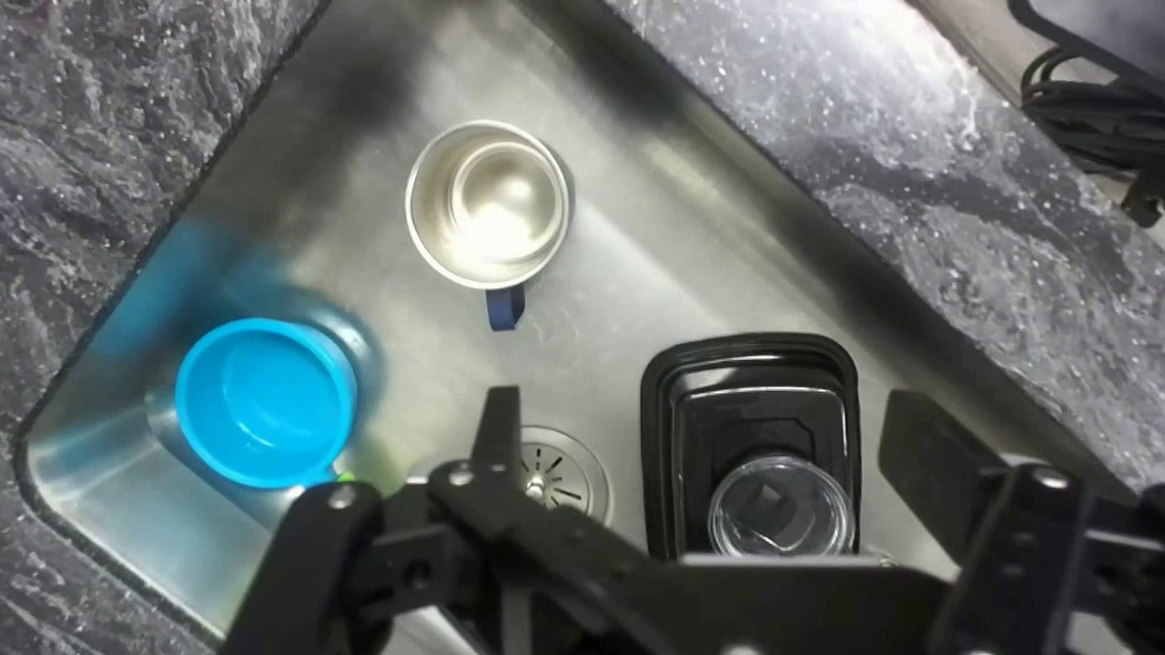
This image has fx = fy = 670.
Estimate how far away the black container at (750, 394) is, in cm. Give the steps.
Real size ≈ 14.4 cm
Opposite edges: (642, 450), (858, 438)
Size in pixels = sqrt((858 - 642)^2 + (450 - 438)^2) = 216 px
Depth = focal length * real size / size in pixels = 670 * 14.4 / 216 = 44.7 cm
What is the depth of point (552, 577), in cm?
8.7
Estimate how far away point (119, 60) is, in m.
0.336
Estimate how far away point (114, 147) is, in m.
0.342
